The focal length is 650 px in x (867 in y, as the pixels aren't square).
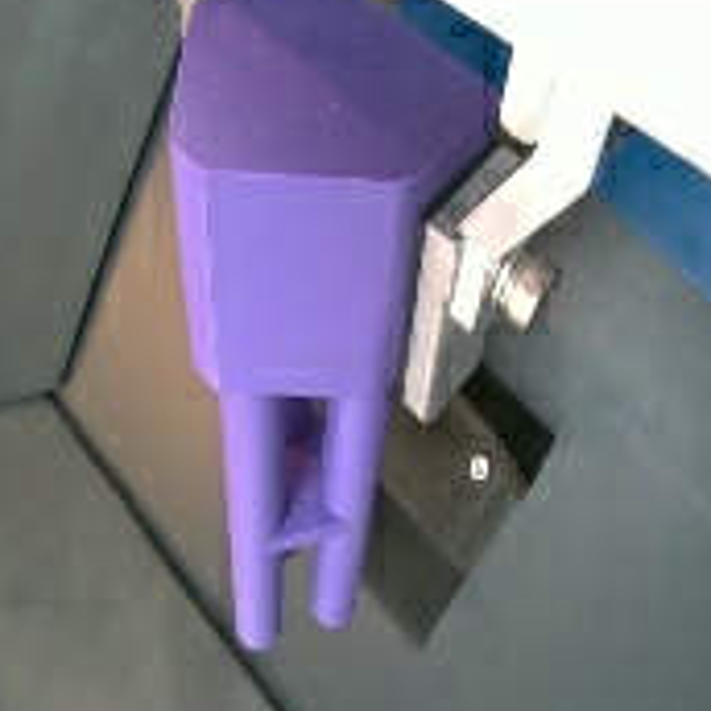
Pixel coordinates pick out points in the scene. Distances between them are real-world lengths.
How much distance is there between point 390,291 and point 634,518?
259mm

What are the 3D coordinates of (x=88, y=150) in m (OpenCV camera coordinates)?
(-0.175, -0.101, 0.416)

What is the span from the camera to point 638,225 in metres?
0.27

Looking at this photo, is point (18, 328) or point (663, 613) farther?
point (18, 328)

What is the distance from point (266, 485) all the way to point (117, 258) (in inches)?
13.37

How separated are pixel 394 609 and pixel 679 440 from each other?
155 mm

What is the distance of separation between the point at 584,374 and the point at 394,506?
0.12m

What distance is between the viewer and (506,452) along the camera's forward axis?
0.29 metres

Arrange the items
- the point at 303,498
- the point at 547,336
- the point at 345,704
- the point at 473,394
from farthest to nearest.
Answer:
the point at 345,704 → the point at 547,336 → the point at 473,394 → the point at 303,498

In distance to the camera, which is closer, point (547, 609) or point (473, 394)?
point (473, 394)

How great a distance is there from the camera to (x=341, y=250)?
0.11 metres

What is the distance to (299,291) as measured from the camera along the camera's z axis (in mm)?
118

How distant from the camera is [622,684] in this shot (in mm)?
338

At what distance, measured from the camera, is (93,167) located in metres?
0.42

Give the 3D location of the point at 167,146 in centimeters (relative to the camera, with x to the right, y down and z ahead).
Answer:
(-12.4, -10.3, 42.1)

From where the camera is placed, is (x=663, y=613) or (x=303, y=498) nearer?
(x=303, y=498)

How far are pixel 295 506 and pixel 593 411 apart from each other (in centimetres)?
20.9

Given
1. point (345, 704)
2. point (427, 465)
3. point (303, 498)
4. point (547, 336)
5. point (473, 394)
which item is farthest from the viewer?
point (345, 704)

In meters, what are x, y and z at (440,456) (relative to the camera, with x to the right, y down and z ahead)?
(0.046, 0.042, 0.359)

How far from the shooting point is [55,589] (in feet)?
1.43

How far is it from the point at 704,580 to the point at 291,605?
237 millimetres

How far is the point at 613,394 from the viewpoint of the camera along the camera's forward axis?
327mm

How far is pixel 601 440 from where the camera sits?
0.33 m
